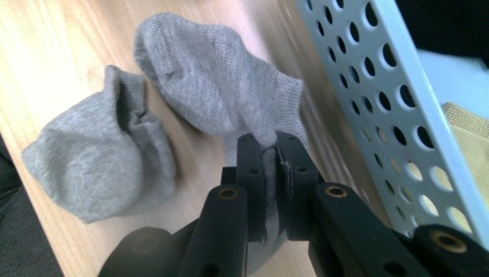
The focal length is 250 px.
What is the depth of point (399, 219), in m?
0.136
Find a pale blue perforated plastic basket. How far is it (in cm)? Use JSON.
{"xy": [391, 103], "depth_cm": 9.4}
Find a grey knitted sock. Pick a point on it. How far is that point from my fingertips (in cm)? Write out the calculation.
Where the fingertips would meet: at (263, 152), depth ≈ 11.2 cm
Grey knitted sock: at (99, 157), depth ≈ 13.8 cm
Forward = object depth - fingertip depth = 13.8 - 11.2 = 2.6 cm
Right of the fingertips ≈ -8.8 cm
Down from the fingertips ≈ 0.4 cm
Total distance = sqrt(forward^2 + right^2 + down^2) = sqrt(2.6^2 + (-8.8)^2 + 0.4^2) = 9.2 cm
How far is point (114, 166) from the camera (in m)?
0.132
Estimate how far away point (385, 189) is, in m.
0.138
